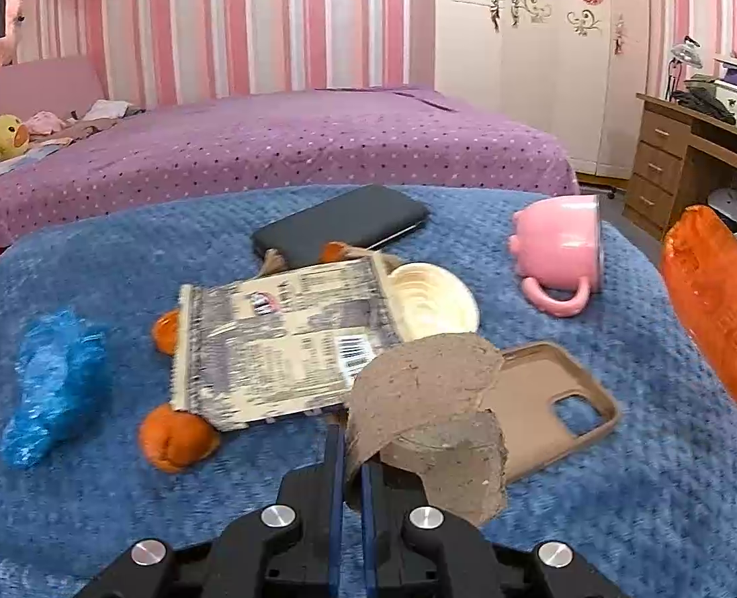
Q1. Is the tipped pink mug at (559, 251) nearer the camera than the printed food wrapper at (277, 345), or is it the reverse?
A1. the printed food wrapper

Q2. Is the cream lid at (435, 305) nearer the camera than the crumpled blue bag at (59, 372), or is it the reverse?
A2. the crumpled blue bag

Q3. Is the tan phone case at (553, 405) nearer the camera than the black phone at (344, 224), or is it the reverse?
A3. the tan phone case

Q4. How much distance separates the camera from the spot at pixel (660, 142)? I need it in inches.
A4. approximately 66.1 inches

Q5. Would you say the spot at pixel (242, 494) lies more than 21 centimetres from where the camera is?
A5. no

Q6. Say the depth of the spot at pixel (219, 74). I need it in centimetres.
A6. approximately 244.0 centimetres

